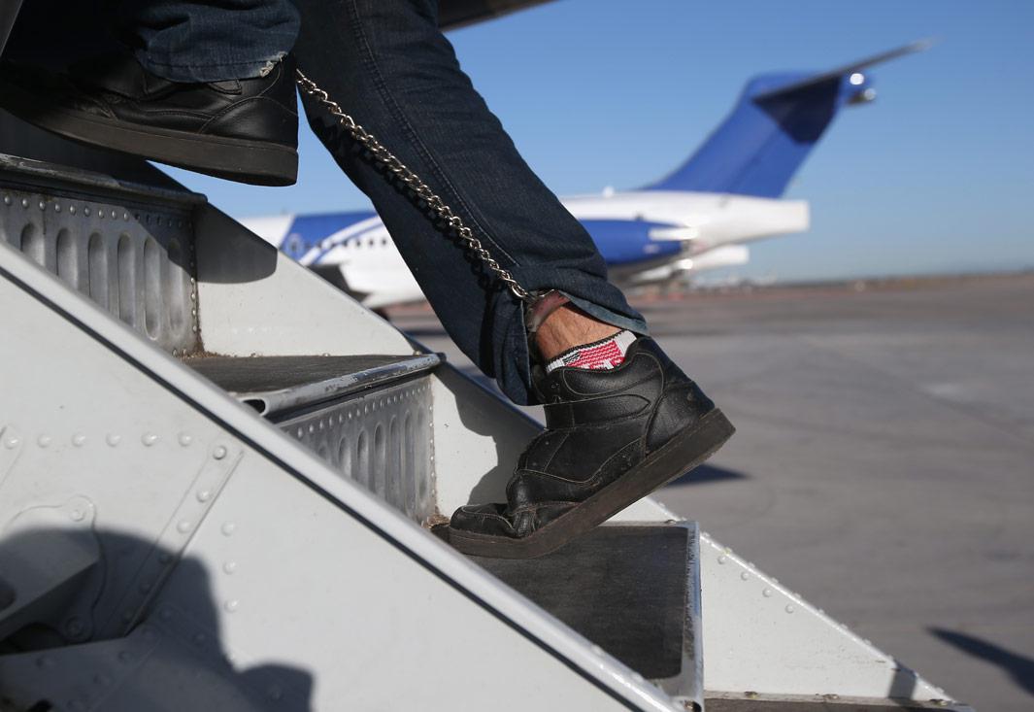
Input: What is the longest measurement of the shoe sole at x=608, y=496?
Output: 0.27 metres
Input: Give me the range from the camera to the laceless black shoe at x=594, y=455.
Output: 1.26 metres
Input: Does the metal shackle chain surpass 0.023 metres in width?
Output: No
